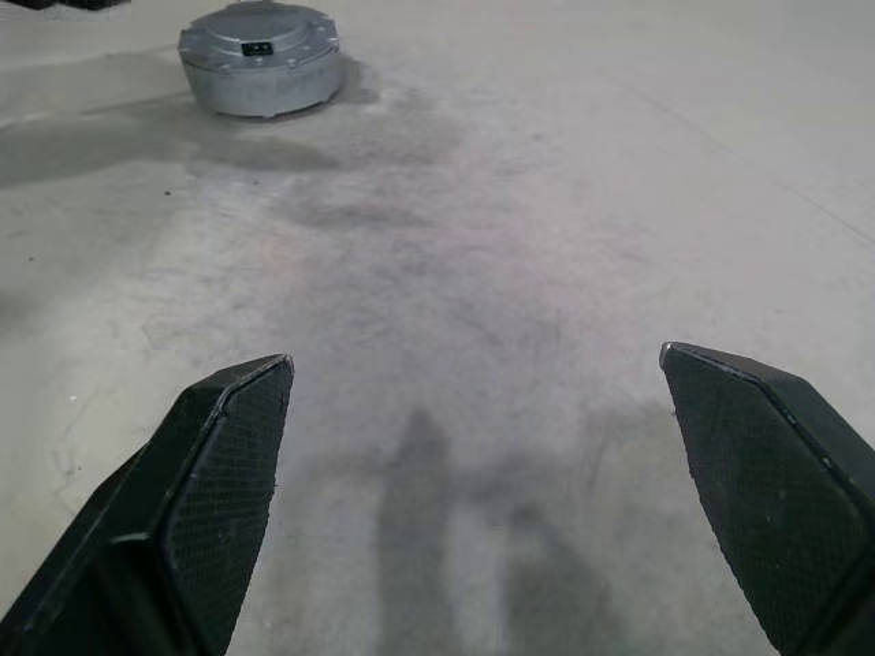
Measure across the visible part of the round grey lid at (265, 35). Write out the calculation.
True span ≈ 8.7 cm
Edges: (181, 35), (337, 35)
Apparent span = 337 − 181 = 156 px
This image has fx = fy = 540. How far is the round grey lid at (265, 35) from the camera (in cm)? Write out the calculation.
Depth = focal length × true span ÷ apparent span = 540 × 8.7 ÷ 156 = 30.1 cm
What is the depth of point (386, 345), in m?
0.20
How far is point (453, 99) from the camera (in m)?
0.33
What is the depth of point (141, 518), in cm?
5.8
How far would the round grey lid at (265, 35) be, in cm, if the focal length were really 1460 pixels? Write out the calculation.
Depth = focal length × true span ÷ apparent span = 1460 × 8.7 ÷ 156 = 81.4 cm
